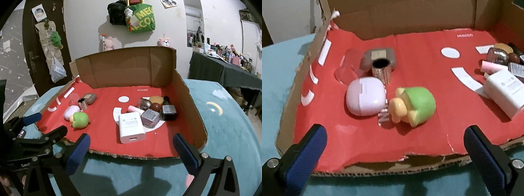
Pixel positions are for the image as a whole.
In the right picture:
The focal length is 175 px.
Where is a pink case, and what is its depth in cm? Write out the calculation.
Location: (365, 96)
Edges: (345, 96), (385, 96)
Size in pixels = 385 − 345 = 40 px
Real size ≈ 4.6 cm
Distance from the camera = focal length × real size / size in pixels = 175 × 4.6 / 40 = 20.1 cm
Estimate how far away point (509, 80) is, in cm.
18.5
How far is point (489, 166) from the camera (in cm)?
7.0
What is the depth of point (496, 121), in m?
0.174
